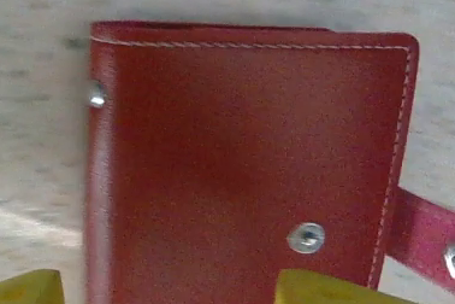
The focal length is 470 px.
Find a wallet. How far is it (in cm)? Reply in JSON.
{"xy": [246, 210], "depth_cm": 11.8}
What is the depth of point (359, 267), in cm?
12.9
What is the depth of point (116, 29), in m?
0.10
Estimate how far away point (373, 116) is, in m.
0.12
